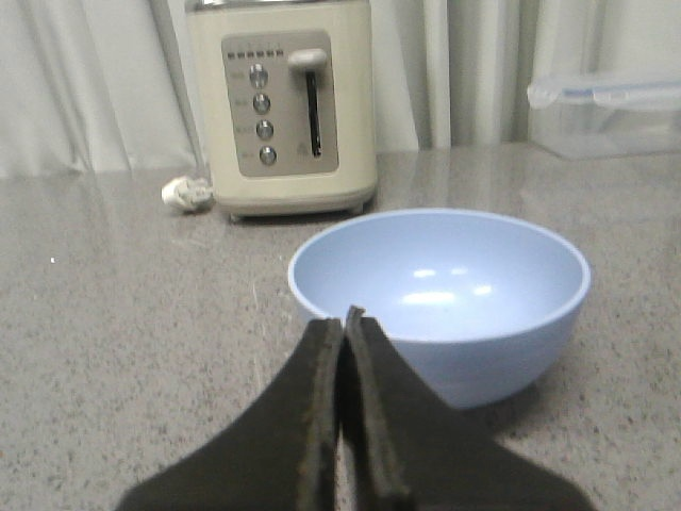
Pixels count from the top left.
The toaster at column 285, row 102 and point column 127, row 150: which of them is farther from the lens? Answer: point column 127, row 150
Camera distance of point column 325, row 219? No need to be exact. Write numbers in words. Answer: forty-six centimetres
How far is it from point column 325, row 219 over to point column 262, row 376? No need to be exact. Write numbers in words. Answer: twenty-two centimetres
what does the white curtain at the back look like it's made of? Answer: It looks like fabric.
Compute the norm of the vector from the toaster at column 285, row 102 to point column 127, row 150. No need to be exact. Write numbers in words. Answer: thirty-six centimetres
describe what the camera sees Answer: A light blue bowl sits on a speckled surface in front of the dark gripper, with a cream toaster, a clear container and a white curtain behind it.
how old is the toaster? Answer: Can't tell its age from a photo.
